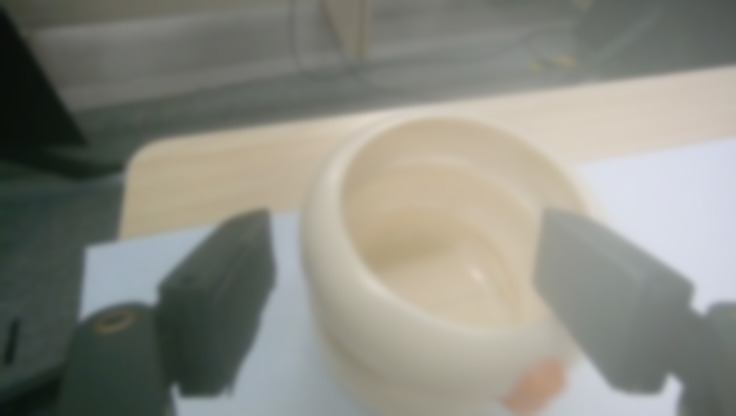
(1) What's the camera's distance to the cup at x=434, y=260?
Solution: 19.0 cm
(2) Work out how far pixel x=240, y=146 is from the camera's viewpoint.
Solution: 29.1 cm
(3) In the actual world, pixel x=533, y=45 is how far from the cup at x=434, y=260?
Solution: 175.1 cm
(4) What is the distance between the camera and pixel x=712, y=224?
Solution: 24.3 cm
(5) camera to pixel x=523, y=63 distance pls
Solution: 154.9 cm
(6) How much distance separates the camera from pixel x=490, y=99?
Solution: 33.7 cm
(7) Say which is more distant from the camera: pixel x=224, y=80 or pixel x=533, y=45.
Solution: Pixel x=533, y=45
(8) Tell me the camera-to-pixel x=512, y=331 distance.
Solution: 8.2 cm
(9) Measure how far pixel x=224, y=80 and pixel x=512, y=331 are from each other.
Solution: 147.3 cm
